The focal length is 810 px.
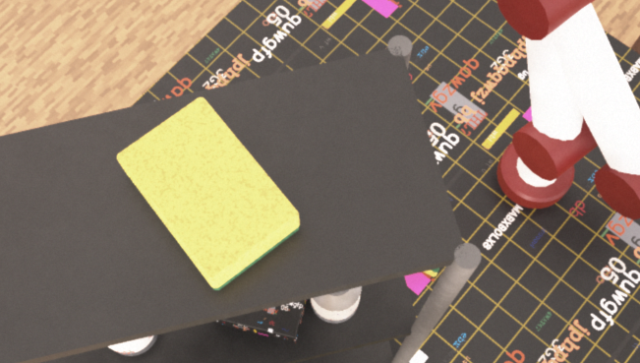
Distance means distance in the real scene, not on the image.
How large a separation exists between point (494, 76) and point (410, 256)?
730mm

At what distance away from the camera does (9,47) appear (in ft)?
7.325

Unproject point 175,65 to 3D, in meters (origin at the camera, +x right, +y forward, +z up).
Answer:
(-0.217, 1.204, 0.174)

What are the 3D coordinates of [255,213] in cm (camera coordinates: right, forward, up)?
(-4.0, 50.3, -2.0)

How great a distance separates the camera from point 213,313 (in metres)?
0.509

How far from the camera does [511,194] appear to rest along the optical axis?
111.0cm

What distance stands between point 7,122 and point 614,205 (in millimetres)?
1669

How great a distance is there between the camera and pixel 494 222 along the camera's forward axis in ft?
3.666

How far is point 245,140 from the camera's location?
550 mm

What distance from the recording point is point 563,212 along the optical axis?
1122 mm

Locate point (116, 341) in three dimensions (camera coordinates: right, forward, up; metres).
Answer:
(-0.129, 0.511, -0.102)

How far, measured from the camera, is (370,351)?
1.043m

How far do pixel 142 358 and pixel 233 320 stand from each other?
9.9 centimetres

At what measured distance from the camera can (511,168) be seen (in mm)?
1107

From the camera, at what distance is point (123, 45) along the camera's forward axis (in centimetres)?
223.2
